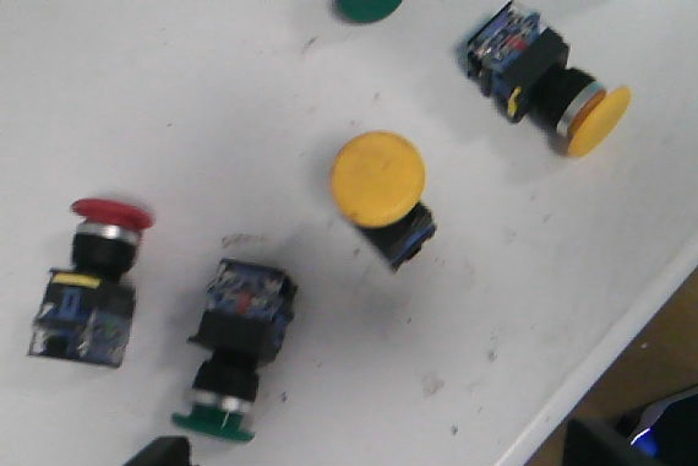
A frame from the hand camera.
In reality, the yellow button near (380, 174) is 3.4 centimeters wide.
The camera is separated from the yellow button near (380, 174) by 21.6 centimeters.
